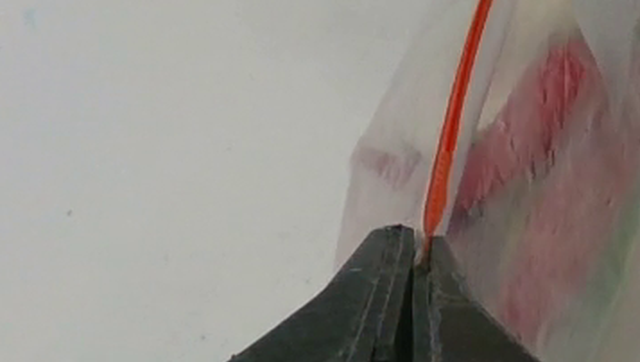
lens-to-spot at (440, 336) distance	9 centimetres
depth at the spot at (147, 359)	42 centimetres
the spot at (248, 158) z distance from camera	46 centimetres
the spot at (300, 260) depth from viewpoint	42 centimetres
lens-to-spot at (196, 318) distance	43 centimetres
